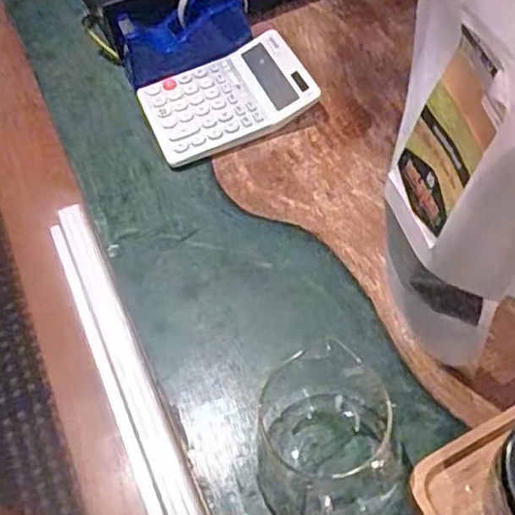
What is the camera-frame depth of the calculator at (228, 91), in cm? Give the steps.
Edges: (155, 138), (306, 68)
True size across the view ≈ 19.0 cm
Size in the image = √((306 - 155)² + (138 - 68)²) = 166 px
Focal length ≈ 650 px
Distance = focal length × true size / size in the image = 650 × 19.0 / 166 = 74.4 cm
